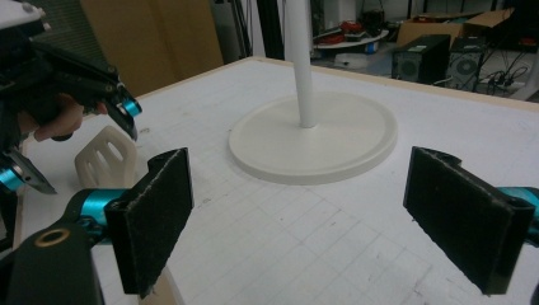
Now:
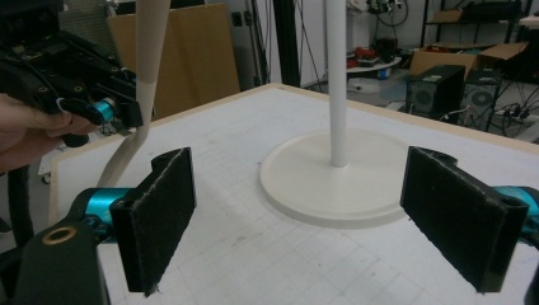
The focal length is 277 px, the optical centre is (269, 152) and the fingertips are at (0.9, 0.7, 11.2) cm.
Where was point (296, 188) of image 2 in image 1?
[264, 150]
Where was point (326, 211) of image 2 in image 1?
[292, 169]
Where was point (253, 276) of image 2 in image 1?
[215, 233]
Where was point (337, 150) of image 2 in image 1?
[305, 112]
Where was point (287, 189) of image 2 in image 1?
[255, 152]
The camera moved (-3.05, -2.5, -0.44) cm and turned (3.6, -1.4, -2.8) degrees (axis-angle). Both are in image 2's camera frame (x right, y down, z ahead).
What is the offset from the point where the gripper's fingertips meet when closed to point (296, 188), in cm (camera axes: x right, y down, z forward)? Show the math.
In image 1: (264, 150)
Lens distortion: small
With the camera's turn undone = (264, 150) rotated by (-3.6, 1.4, 2.8) degrees = (270, 167)
Shift in x = 270 − 296 = -26 px
Pixels from centre = 270 − 269 = 1 px
Depth = (focal length × move right − pixels from centre × move ahead) ÷ shift = (277 × (-3.05) − 1 × (-0.44)) ÷ (-26) = (-844.85 − (-0.44)) ÷ (-26) = -844.41 ÷ (-26) = 32.5 cm
Right of the camera = (x − centre x) × depth ÷ focal length = (296 − 269) × 32.5 ÷ 277 = 3.2 cm
Down from the camera = (y − centre y) × depth ÷ focal length = (188 − 152) × 32.5 ÷ 277 = 4.2 cm
From the fingertips = (right, down, depth) − fingertips = (3.2, 4.2, 32.5) − (0.9, 0.7, 11.2) = (2.3, 3.5, 21.3) cm
Would the fingertips close on that exact spot? no
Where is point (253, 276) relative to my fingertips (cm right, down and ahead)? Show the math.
In image 1: (215, 233)
Lens distortion: small
With the camera's turn undone = (215, 233) rotated by (-3.6, 1.4, 2.8) degrees = (217, 249)
Shift in x = 217 − 253 = -36 px
Pixels from centre = 217 − 269 = -52 px
Depth = (focal length × move right − pixels from centre × move ahead) ÷ shift = (277 × (-3.05) − (-52) × (-0.44)) ÷ (-36) = (-844.85 − 22.88) ÷ (-36) = -867.73 ÷ (-36) = 24.1 cm
Right of the camera = (x − centre x) × depth ÷ focal length = (253 − 269) × 24.1 ÷ 277 = -1.4 cm
Down from the camera = (y − centre y) × depth ÷ focal length = (276 − 152) × 24.1 ÷ 277 = 10.8 cm
From the fingertips = (right, down, depth) − fingertips = (-1.4, 10.8, 24.1) − (0.9, 0.7, 11.2) = (-2.3, 10.1, 12.9) cm
Would the fingertips close on that exact spot? no
